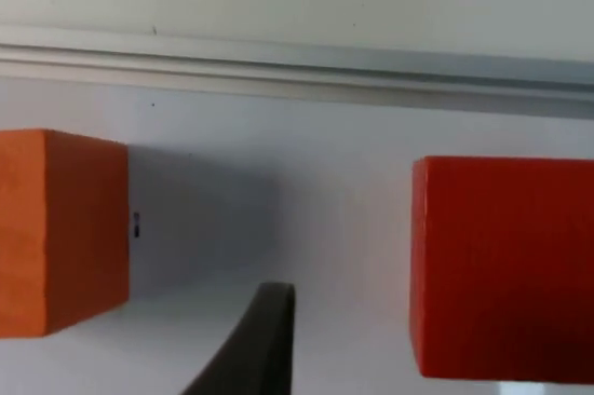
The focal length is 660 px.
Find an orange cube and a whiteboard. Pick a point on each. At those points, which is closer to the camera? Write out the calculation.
Orange cube: at (51, 190), depth ≈ 16.2 cm
Whiteboard: at (255, 190), depth ≈ 20.7 cm
Comparison: 16.2 < 20.7
Closer: orange cube
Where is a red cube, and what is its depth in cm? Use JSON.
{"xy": [528, 293], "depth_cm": 14.5}
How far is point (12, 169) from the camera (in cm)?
16.0
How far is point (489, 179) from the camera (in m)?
0.148
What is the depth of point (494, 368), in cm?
14.6
